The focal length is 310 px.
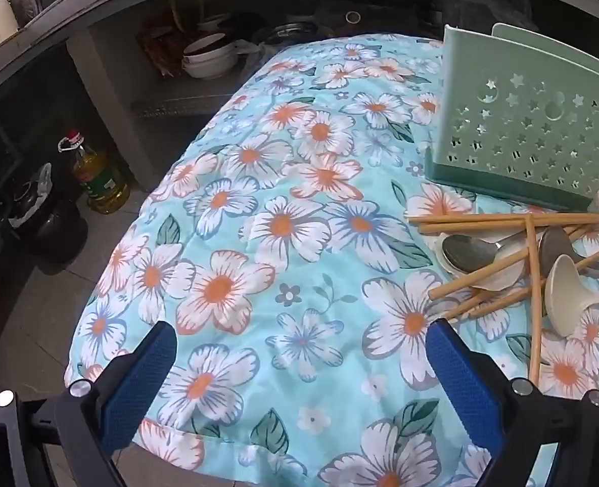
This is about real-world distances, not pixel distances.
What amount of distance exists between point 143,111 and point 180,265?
78.6 centimetres

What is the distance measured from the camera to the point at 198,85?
73.8cm

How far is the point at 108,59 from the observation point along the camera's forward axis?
2.079 feet

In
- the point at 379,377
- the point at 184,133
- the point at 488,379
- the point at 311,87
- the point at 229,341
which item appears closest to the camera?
the point at 488,379

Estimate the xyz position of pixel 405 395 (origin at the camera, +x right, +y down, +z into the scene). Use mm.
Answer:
(61, 87, 155)

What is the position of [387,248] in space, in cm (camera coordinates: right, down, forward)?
(6.1, 0.4, 20.8)

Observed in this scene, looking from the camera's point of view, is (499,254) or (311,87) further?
(311,87)

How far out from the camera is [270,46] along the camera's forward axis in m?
0.614

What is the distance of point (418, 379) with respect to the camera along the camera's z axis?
0.520 ft

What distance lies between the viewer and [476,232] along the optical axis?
0.213m

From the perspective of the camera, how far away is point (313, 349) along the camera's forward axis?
0.595 feet

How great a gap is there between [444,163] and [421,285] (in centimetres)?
11.4

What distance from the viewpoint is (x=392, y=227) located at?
0.722 feet

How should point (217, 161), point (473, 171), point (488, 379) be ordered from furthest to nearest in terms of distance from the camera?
point (217, 161) → point (473, 171) → point (488, 379)

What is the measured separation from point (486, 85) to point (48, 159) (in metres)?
1.291

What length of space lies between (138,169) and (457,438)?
3.662 feet

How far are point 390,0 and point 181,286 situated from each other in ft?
2.879

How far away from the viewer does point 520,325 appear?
16.7 centimetres

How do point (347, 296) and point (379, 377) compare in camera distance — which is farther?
point (347, 296)

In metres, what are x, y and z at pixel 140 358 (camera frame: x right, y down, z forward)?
(-0.048, 0.035, 0.080)

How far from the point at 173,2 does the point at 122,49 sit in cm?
26.6

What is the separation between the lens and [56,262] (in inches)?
34.85

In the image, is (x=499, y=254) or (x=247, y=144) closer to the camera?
(x=499, y=254)
